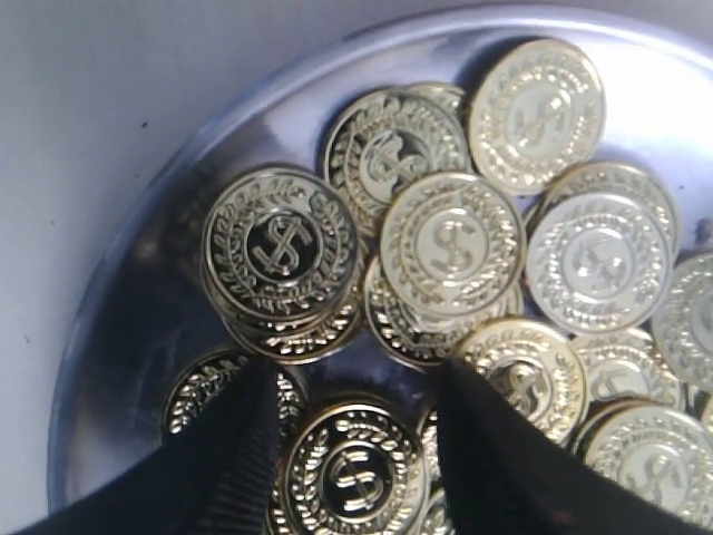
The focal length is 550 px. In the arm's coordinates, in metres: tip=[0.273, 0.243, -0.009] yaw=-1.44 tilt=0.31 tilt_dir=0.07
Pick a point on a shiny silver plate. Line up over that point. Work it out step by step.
Shiny silver plate: at (147, 322)
Spot straight below the gripper: (360, 393)
Error right in the image ≈ -0.046 m
Error up in the image ≈ 0.016 m
Image right, in the arm's axes = (cos(yaw), sin(yaw)) = (cos(-1.44), sin(-1.44)) = (0.130, -0.991)
Image up, in the arm's axes = (-sin(yaw), cos(yaw)) = (0.991, 0.130)
Move = error right · image right + error up · image up = -0.046 · (0.130, -0.991) + 0.016 · (0.991, 0.130) = (0.010, 0.048) m
New position = tip + move = (0.273, 0.243) + (0.010, 0.048) = (0.283, 0.291) m
Length of the move = √(0.010² + 0.048²) = 0.049 m
Lined up already (within 0.02 m)? 0.049 ≥ 0.02, so no
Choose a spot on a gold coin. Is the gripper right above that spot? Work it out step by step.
Gold coin: at (530, 362)
Spot straight below the gripper: (360, 393)
Error right in the image ≈ 0.039 m
Error up in the image ≈ 0.007 m
Image right, in the arm's axes = (cos(yaw), sin(yaw)) = (cos(-1.44), sin(-1.44)) = (0.130, -0.991)
Image up, in the arm's axes = (-sin(yaw), cos(yaw)) = (0.991, 0.130)
Move = error right · image right + error up · image up = 0.039 · (0.130, -0.991) + 0.007 · (0.991, 0.130) = (0.012, -0.038) m
New position = tip + move = (0.273, 0.243) + (0.012, -0.038) = (0.285, 0.205) m
Length of the move = √(0.012² + (-0.038)²) = 0.040 m
Lined up (within 0.02 m)? 0.040 ≥ 0.02, so no
